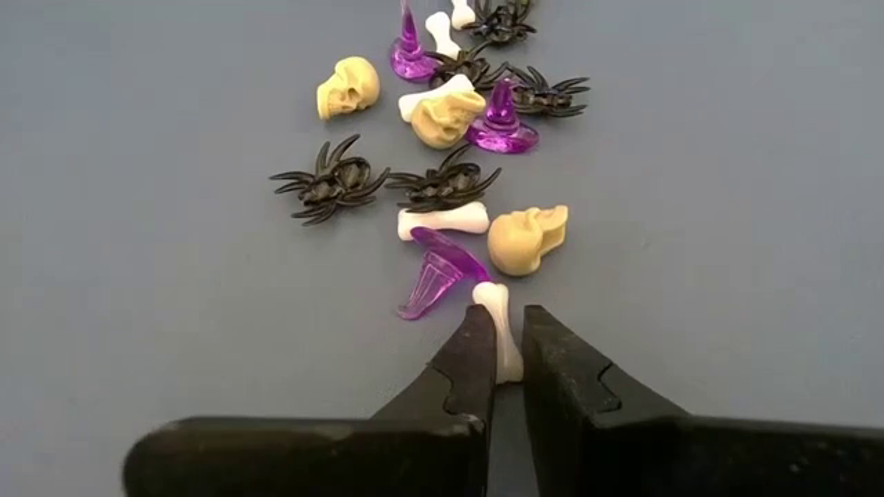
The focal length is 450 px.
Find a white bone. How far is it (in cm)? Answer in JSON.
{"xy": [499, 329], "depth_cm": 9.2}
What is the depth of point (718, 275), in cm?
11.8
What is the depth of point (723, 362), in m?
0.108
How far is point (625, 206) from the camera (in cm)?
12.9
